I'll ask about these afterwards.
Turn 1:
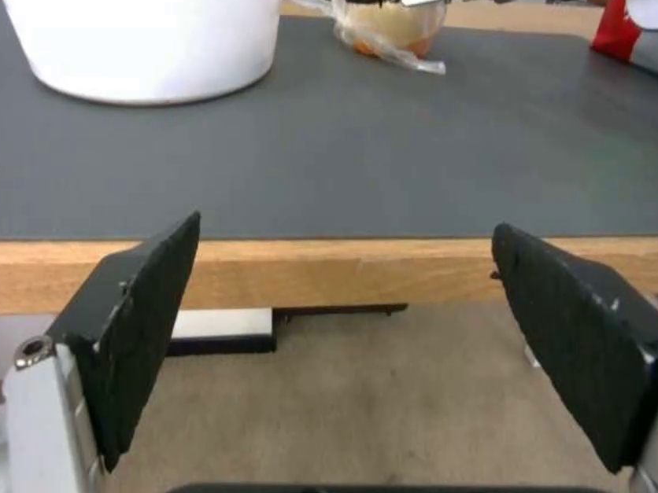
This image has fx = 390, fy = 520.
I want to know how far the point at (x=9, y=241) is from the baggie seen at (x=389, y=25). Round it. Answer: 32 cm.
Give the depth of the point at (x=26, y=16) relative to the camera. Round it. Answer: 21 cm.
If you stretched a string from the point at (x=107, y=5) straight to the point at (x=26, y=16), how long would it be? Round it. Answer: 6 cm.
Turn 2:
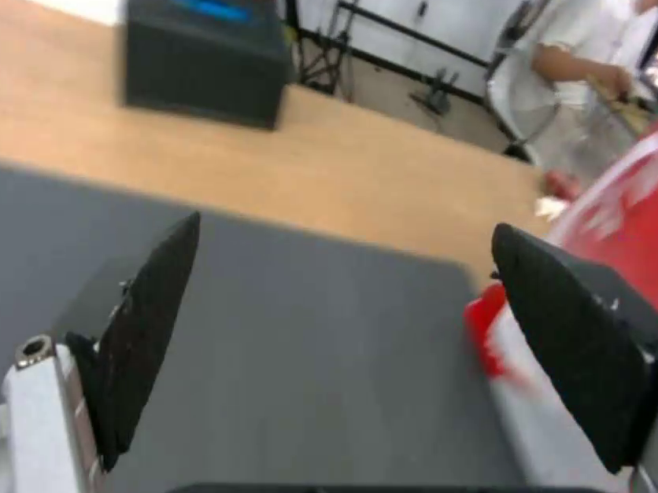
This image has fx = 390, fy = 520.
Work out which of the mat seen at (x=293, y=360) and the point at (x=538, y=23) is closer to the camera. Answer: The mat seen at (x=293, y=360).
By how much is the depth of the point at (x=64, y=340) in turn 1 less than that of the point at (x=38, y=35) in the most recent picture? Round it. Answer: 41 cm.
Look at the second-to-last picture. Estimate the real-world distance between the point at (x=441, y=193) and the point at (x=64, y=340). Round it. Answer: 17 cm.
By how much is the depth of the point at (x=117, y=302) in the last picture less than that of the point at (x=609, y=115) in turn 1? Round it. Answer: 23 cm.
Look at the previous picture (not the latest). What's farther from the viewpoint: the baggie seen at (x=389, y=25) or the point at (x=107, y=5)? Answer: The baggie seen at (x=389, y=25).
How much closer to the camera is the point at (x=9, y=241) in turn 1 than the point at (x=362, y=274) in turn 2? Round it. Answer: 30 cm.
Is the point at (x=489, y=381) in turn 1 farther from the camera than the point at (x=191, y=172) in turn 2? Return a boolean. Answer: True
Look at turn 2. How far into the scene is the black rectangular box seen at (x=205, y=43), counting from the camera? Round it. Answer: 44 cm.
